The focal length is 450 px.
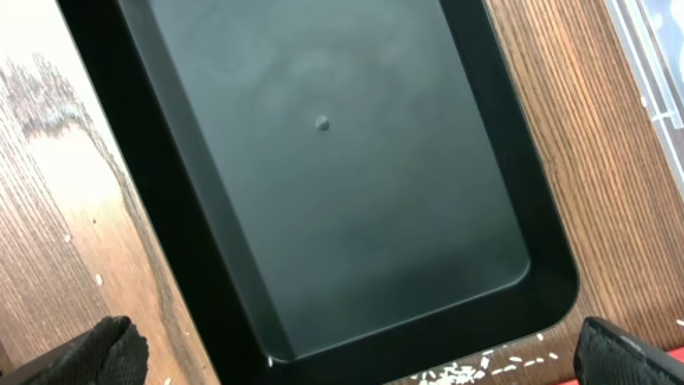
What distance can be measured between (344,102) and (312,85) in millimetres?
20

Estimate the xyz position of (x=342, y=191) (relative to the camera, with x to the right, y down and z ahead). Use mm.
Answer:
(1, -1, 257)

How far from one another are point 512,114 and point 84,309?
273 millimetres

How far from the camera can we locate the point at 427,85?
246 mm

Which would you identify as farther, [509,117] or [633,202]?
[633,202]

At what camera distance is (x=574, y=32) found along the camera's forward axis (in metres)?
0.24

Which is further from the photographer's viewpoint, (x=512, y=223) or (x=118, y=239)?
(x=118, y=239)

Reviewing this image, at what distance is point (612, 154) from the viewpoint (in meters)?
0.24

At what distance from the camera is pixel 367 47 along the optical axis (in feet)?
0.81

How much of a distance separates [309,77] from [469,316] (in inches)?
6.35

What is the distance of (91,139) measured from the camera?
26.7 cm

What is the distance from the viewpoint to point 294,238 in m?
0.26

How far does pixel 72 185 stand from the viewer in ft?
0.89

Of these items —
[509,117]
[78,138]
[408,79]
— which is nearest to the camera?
[509,117]

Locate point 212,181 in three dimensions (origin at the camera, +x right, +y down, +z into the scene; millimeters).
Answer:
(-74, -7, 263)

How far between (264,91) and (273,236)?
0.08 meters

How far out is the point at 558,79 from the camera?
9.51 inches

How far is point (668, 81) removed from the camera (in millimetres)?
229

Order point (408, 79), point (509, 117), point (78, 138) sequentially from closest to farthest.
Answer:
point (509, 117), point (408, 79), point (78, 138)

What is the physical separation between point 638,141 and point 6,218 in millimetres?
372

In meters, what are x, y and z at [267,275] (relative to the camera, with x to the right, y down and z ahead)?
(-0.043, 0.049, 0.268)

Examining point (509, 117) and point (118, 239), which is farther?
point (118, 239)

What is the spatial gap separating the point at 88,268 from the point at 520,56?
281mm
